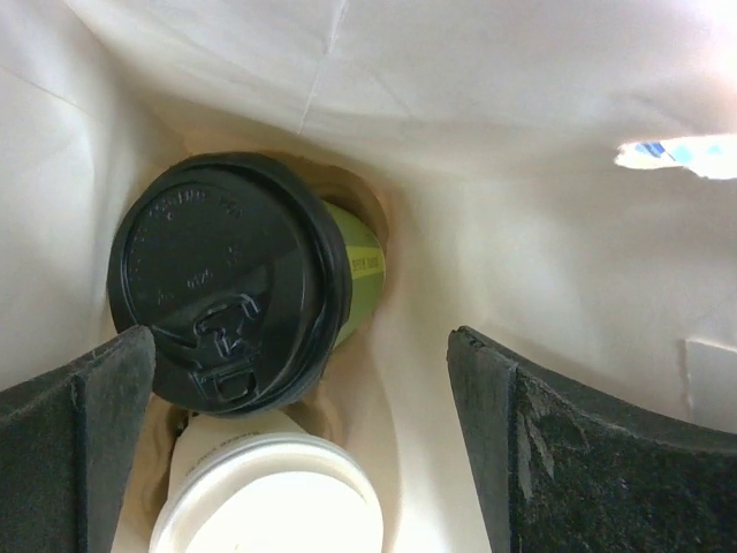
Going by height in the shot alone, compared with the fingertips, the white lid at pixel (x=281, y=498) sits lower.
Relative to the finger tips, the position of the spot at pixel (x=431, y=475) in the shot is lower.
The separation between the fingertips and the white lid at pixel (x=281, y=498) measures 0.06 metres.
